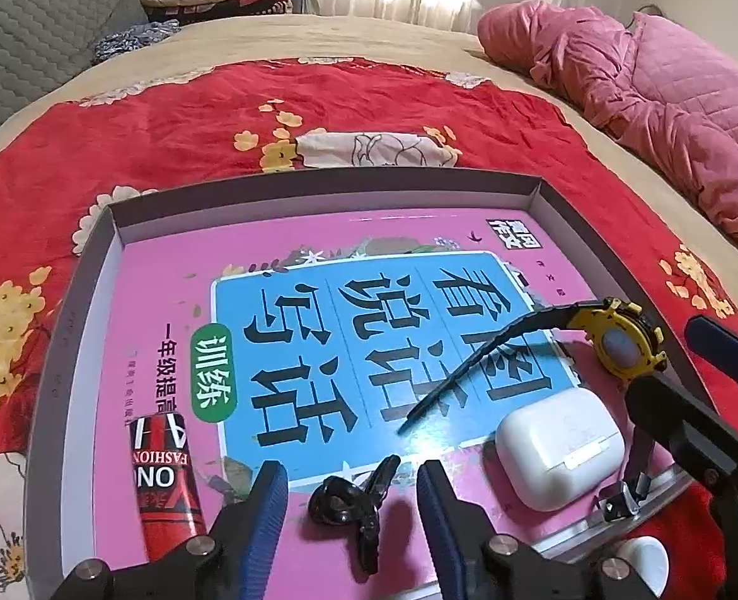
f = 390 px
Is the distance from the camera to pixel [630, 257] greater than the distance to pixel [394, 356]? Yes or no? Yes.
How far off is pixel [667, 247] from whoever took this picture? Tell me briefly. It's 31.6 centimeters away.
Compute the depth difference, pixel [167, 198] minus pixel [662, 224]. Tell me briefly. Approximately -15.2 centimeters.
